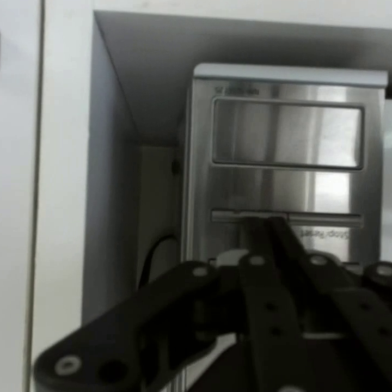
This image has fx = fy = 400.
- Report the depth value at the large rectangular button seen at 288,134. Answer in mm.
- ~175 mm
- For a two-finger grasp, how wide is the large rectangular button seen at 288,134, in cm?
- ~2.7 cm
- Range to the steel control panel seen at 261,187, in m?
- ~0.175 m
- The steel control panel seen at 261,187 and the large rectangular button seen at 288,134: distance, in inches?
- ~1.0 in
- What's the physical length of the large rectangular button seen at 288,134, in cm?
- ~6.7 cm
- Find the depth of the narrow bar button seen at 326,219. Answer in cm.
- ~17.6 cm
